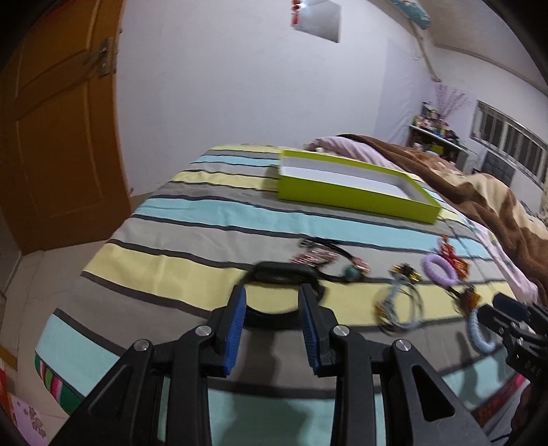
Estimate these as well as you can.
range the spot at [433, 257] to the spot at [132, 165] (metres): 1.420
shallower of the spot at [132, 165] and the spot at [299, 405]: spot at [299, 405]
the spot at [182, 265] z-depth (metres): 0.171
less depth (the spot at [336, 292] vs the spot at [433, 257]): spot at [336, 292]
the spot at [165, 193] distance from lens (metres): 0.270
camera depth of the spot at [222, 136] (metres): 1.191
